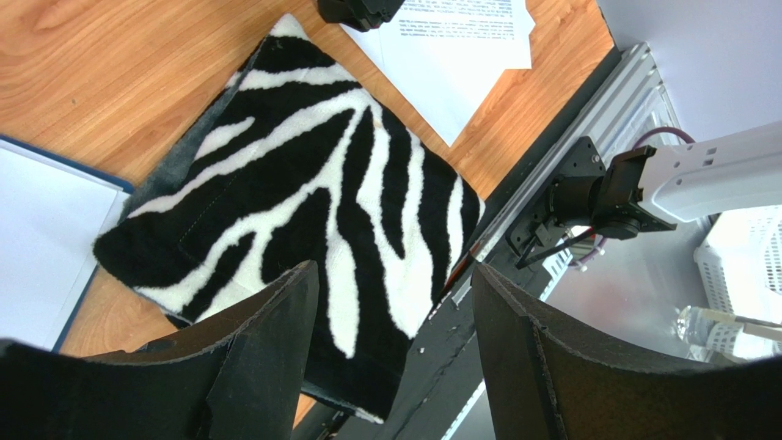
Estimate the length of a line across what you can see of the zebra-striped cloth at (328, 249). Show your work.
Physical size ≈ 25.6 cm
Edges: (187, 133), (420, 325)
Size in pixels = √((420 − 187)² + (325 − 133)²) = 302 px
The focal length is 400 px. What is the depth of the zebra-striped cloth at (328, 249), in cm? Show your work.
Distance from the camera = focal length × physical size / size in pixels = 400 × 25.6 / 302 = 33.9 cm
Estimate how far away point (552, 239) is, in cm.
51.4
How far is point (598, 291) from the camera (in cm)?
58.4
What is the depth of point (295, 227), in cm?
30.9
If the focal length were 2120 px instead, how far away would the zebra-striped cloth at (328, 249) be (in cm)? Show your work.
Distance from the camera = focal length × physical size / size in pixels = 2120 × 25.6 / 302 = 179.7 cm
